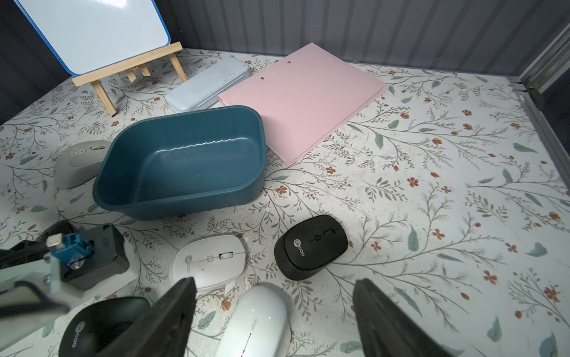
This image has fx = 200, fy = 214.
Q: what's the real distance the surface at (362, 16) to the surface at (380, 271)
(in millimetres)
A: 502 mm
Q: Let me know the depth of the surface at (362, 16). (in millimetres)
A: 460 mm
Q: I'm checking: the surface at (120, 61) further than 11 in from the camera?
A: yes
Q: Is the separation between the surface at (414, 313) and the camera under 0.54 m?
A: yes
